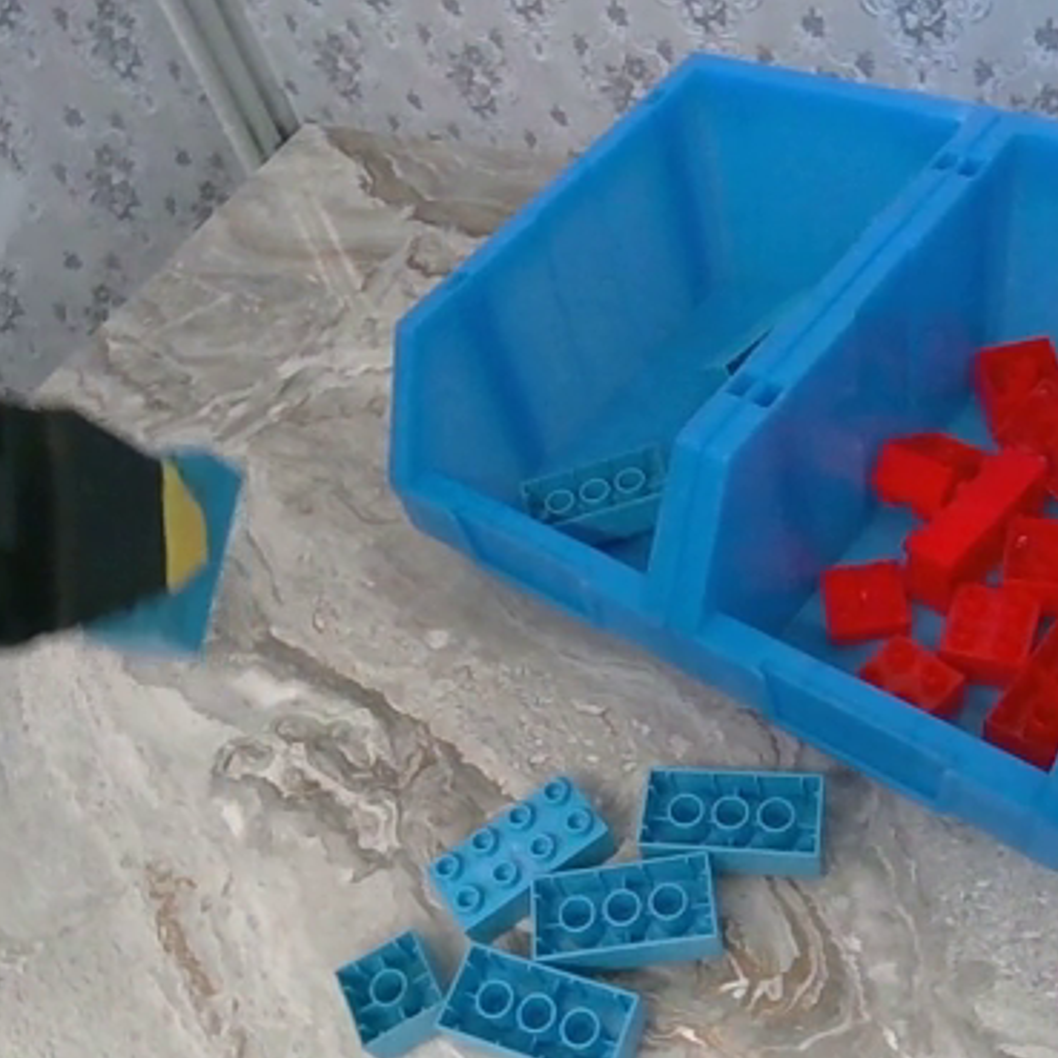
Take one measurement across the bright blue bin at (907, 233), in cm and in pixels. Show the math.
Actual size ≈ 24.6 cm
Opposite edges: (703, 678), (1008, 116)
Apparent size = √((1008 − 703)² + (678 − 116)²) = 639 px
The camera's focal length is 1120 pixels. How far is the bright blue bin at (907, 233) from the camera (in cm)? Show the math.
Distance = focal length × actual size ÷ apparent size = 1120 × 24.6 ÷ 639 = 43.1 cm
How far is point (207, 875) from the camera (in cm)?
45.7
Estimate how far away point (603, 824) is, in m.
0.407
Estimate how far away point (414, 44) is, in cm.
70.2
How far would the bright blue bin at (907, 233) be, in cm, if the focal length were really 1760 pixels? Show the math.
Distance = focal length × actual size ÷ apparent size = 1760 × 24.6 ÷ 639 = 67.8 cm
